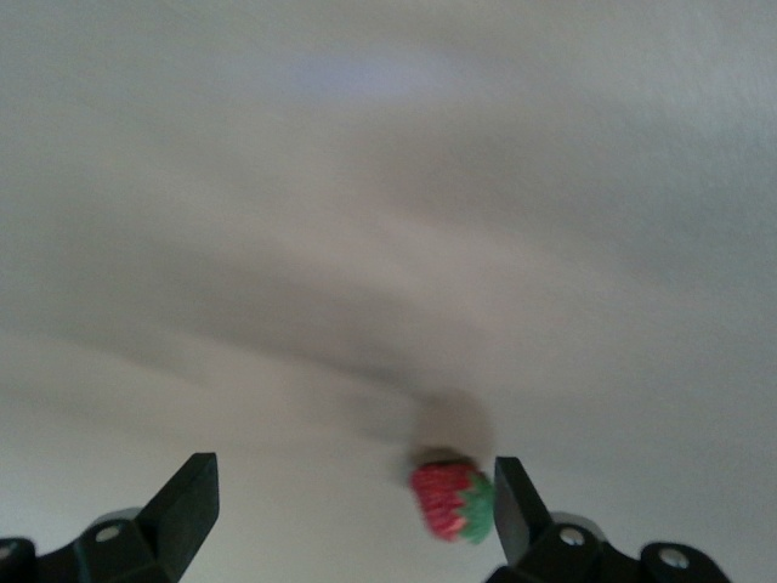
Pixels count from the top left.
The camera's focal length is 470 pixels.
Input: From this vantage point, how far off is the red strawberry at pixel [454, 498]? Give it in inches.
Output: 7.6 in
